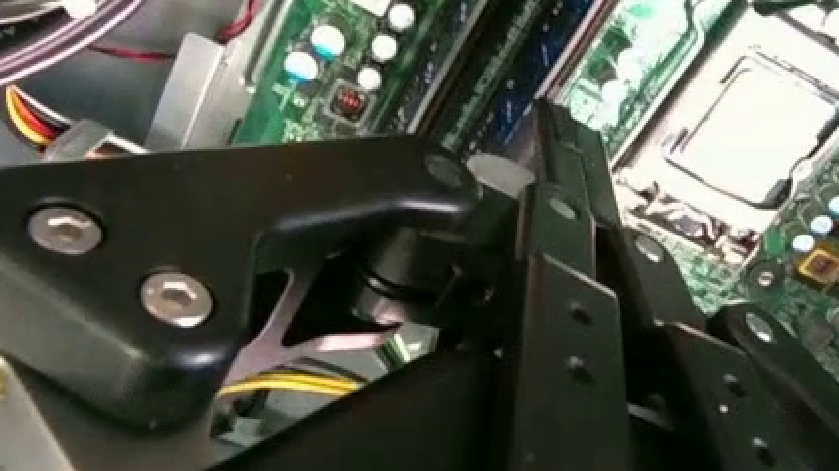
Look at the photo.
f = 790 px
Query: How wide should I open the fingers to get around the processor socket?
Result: Best guess: 55 mm.
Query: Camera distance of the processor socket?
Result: It's about 199 mm away.
